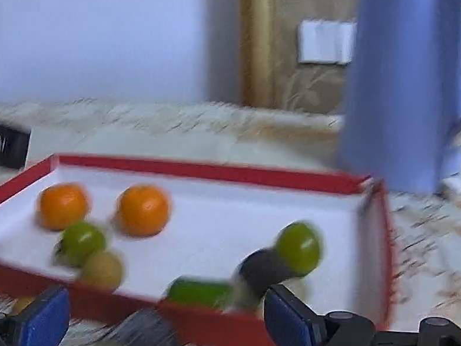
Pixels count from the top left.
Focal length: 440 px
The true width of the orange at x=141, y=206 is 0.040 metres.
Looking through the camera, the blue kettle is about 0.362 metres away.
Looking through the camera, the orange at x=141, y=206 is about 0.334 metres away.
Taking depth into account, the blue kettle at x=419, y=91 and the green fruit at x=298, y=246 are 0.218 metres apart.
